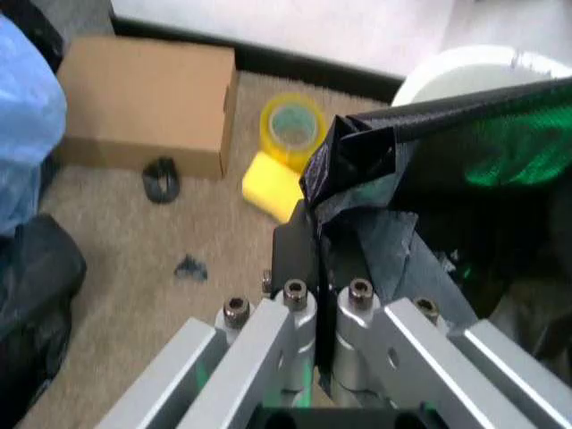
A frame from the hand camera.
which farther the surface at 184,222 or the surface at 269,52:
the surface at 269,52
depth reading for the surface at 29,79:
14.0 inches
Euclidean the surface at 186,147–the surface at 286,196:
6.5 inches
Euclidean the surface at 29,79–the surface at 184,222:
9.1 inches
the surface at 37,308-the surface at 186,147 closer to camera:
the surface at 37,308
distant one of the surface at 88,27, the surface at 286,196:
the surface at 88,27
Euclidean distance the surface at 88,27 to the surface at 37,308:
19.6 inches
